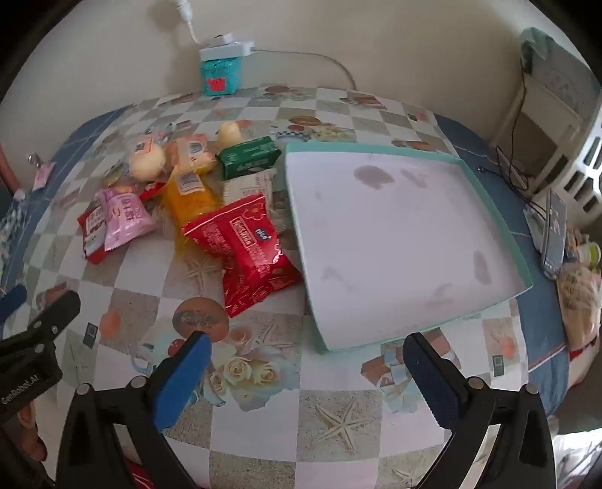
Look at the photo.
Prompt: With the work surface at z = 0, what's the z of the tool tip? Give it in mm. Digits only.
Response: 54

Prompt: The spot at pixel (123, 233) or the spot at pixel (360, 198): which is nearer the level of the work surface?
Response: spot at pixel (360, 198)

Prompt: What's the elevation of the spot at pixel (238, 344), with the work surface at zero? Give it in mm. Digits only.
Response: 0

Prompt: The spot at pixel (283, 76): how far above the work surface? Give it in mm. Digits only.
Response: 21

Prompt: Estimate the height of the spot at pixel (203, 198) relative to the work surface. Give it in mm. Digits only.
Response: 38

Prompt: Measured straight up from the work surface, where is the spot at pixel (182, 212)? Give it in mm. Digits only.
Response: 40

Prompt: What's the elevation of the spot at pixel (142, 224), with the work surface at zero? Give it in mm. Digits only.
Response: 22

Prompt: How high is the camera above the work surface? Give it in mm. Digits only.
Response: 185

